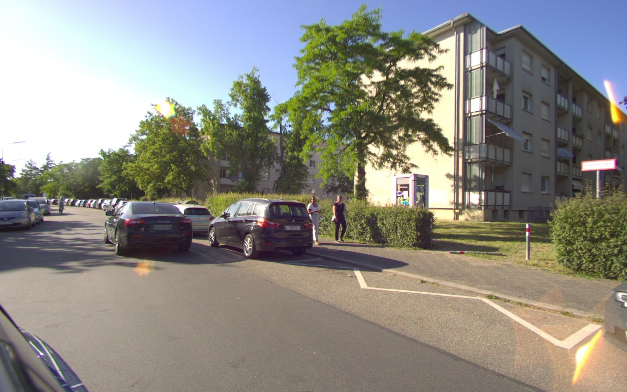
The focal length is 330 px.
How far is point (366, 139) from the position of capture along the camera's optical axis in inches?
579

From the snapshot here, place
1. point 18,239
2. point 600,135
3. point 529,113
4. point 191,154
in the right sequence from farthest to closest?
1. point 191,154
2. point 600,135
3. point 529,113
4. point 18,239

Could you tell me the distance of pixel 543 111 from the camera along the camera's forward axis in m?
24.2

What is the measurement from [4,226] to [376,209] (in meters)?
17.3

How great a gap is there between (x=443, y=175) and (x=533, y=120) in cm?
845

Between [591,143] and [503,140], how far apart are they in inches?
679

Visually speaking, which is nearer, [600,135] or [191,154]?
[600,135]

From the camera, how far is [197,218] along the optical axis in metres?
8.29

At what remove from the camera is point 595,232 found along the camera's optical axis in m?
6.66

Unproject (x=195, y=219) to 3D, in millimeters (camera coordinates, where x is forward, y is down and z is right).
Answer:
(8176, 601, -2848)

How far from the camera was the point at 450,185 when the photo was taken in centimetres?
1984

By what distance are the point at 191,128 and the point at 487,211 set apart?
41.1 m

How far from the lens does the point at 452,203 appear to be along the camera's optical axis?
19.7 m

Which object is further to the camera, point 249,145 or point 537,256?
point 249,145

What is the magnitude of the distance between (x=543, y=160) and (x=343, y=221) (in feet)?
65.0

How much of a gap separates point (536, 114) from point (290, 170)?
83.2ft

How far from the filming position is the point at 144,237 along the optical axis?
289 inches

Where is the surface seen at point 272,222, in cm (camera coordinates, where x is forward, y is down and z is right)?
(832, 68, -93)

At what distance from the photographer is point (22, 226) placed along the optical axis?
15863 millimetres

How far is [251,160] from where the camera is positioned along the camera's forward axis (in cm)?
4436

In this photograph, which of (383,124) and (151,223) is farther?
(383,124)

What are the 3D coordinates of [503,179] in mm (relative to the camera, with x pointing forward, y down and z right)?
(21098, -965, 12623)

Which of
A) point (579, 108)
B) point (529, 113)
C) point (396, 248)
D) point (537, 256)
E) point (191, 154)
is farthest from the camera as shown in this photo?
point (191, 154)
